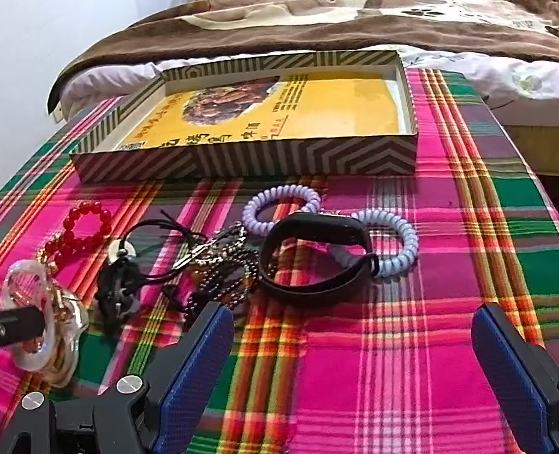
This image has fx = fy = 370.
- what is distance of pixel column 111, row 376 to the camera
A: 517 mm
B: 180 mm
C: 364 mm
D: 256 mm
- B: 180 mm
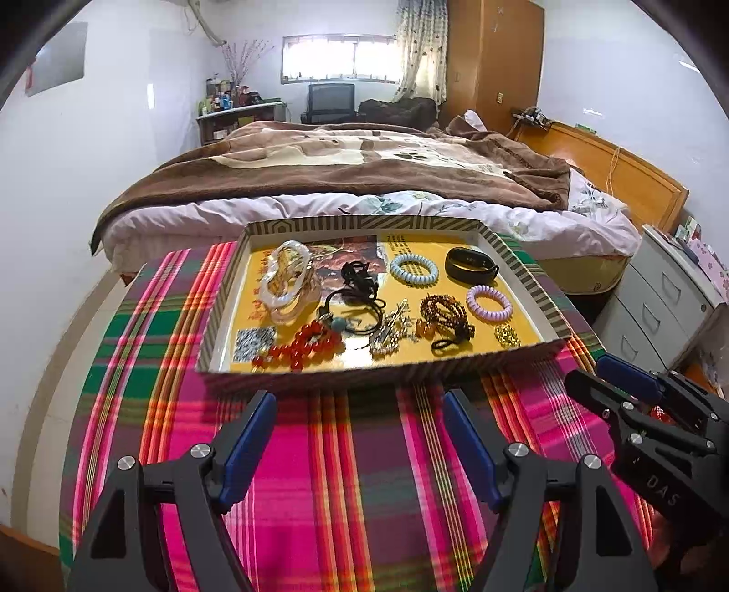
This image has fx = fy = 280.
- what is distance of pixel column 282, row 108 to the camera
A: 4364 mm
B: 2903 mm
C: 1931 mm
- C: 1931 mm
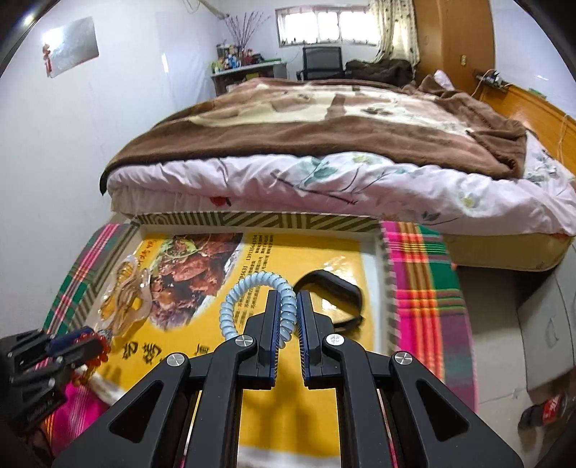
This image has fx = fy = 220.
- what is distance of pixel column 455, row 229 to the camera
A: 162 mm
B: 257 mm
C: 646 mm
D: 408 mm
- D: 408 mm
